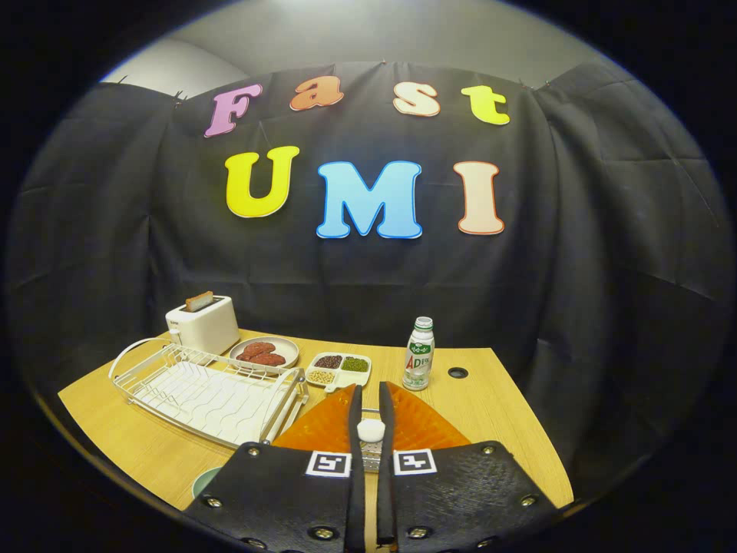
depth of the white toaster @ <203, 324> relative to the dish rack @ <206, 388>, how much more
Round it. Answer in a sentence.
Relative to the camera, the white toaster @ <203, 324> is deeper than the dish rack @ <206, 388> by 0.12m.
Okay, how far behind the small bottle @ <418, 353> does pixel <505, 293> sit? Round it. Answer in a sentence.
Measured from the camera, pixel <505, 293> sits behind the small bottle @ <418, 353> by 0.30m.
Which of these two is further from the camera: pixel <320, 246>, pixel <213, 368>? Answer in a sentence.
Measured from the camera, the farther of pixel <320, 246> and pixel <213, 368> is pixel <320, 246>.
Compute the depth difference, pixel <424, 182> minus pixel <228, 446>. Round it. Answer in a sentence.
The difference in camera distance, pixel <424, 182> minus pixel <228, 446>, is 0.50m.
